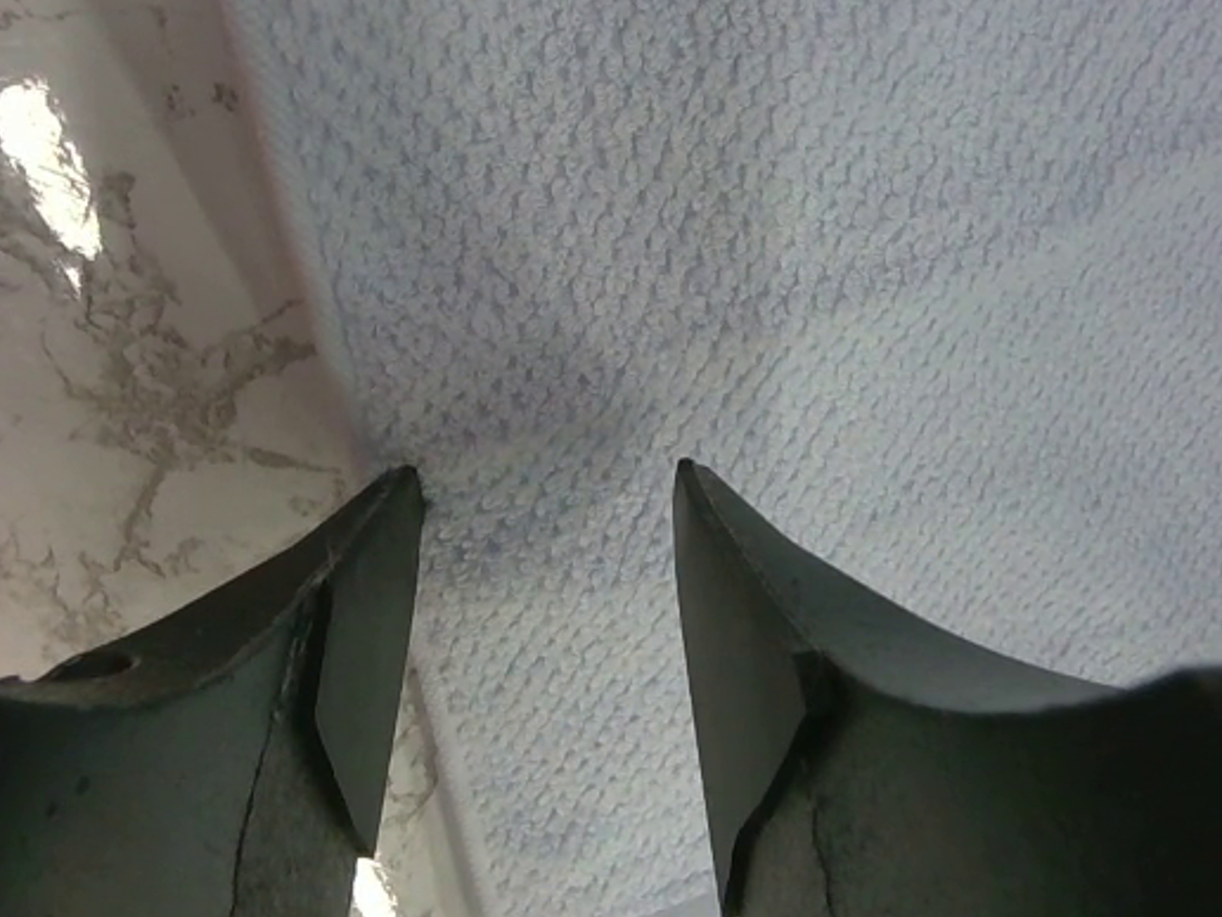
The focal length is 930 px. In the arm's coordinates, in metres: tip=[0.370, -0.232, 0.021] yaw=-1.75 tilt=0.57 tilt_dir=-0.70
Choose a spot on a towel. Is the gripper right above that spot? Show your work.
Towel: at (830, 152)
Going straight down, the gripper lands at: (525, 466)
Gap right in the image ≈ 0.051 m
Gap up in the image ≈ 0.050 m
Image right, in the arm's axes = (cos(yaw), sin(yaw)) = (cos(-1.75), sin(-1.75)) = (-0.178, -0.984)
Image up, in the arm's axes = (-sin(yaw), cos(yaw)) = (0.984, -0.178)
Move = gap right × image right + gap up × image up = 0.051 × (-0.178, -0.984) + 0.050 × (0.984, -0.178) = (0.040, -0.059) m
Target = tip + move = (0.370, -0.232) + (0.040, -0.059) = (0.410, -0.291) m
Distance to move = √(0.040² + (-0.059)²) = 0.071 m
Lined up (within 0.02 m)? 0.071 ≥ 0.02, so no
